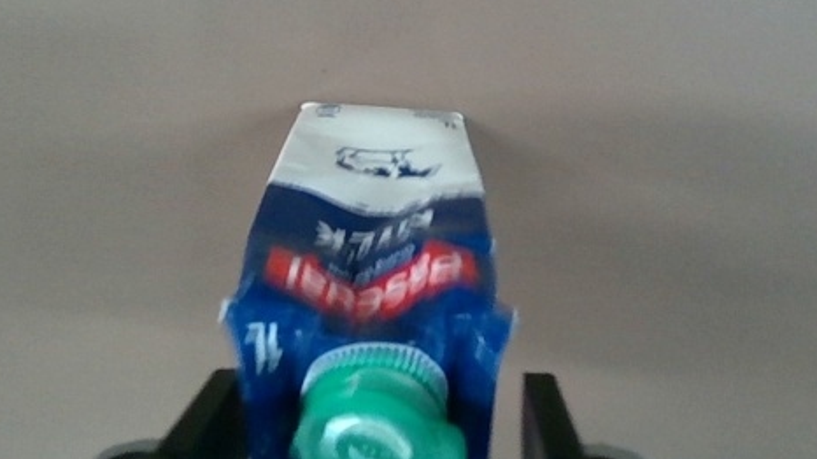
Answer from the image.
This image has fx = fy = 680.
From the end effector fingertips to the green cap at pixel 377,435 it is 3 centimetres.
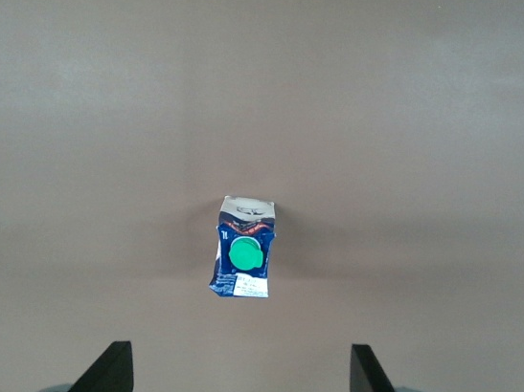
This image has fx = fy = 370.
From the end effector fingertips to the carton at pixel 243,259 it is 22 centimetres.
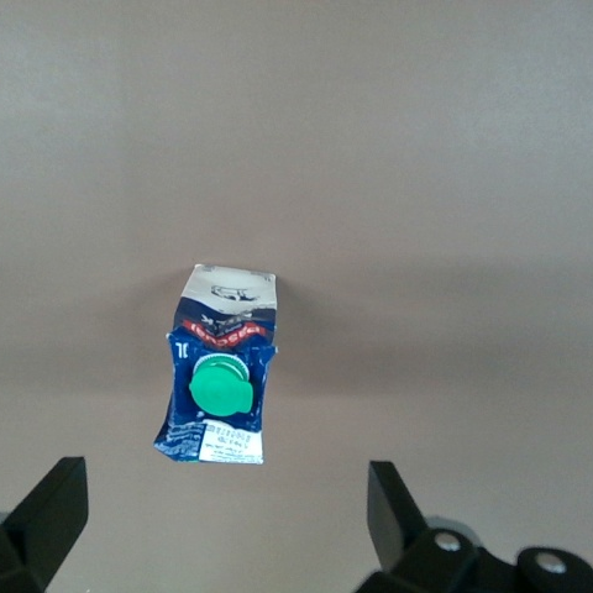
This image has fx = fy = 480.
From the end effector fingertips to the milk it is 10 centimetres.
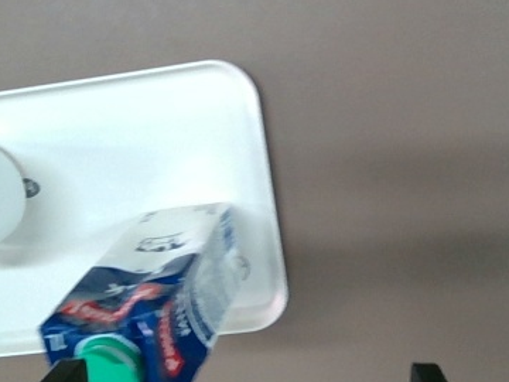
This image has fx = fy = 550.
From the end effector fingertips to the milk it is 11 centimetres.
